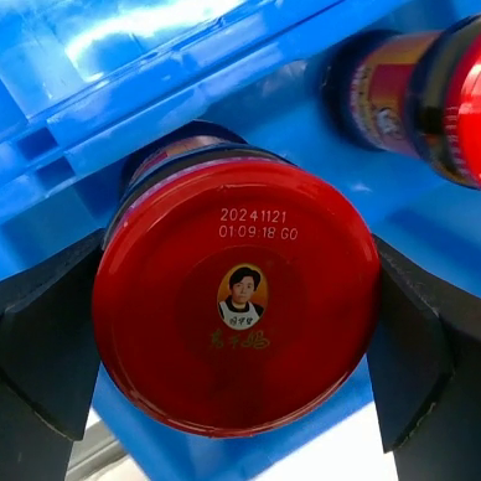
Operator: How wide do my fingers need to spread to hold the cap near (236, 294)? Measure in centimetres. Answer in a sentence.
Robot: The breadth of the cap near (236, 294) is about 6.5 centimetres.
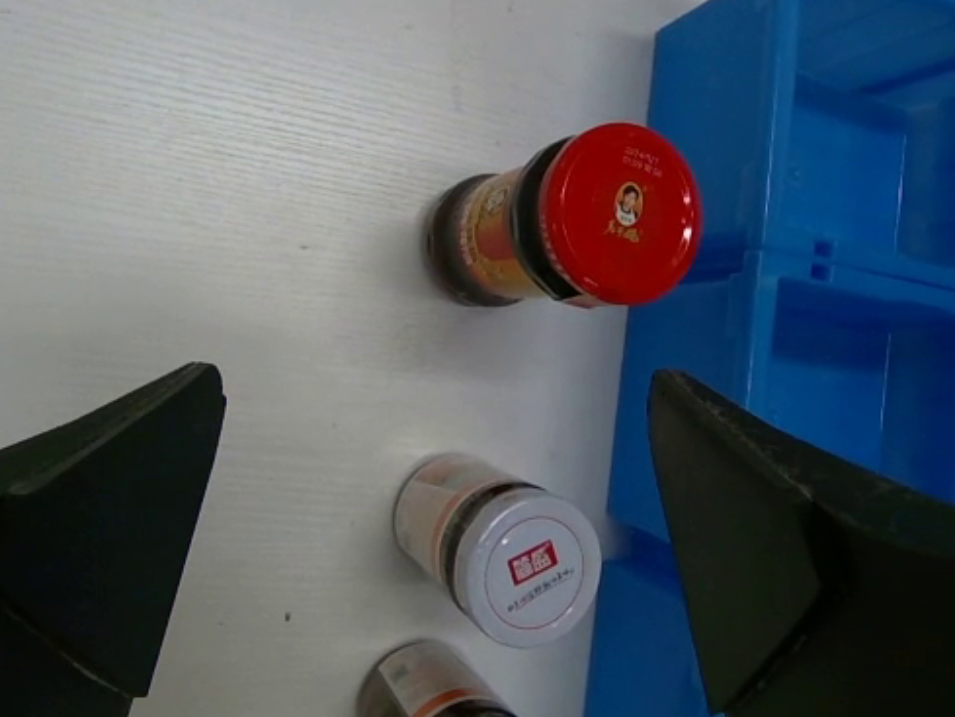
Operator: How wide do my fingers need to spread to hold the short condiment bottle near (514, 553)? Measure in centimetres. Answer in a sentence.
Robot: The breadth of the short condiment bottle near (514, 553) is about 5.6 centimetres.
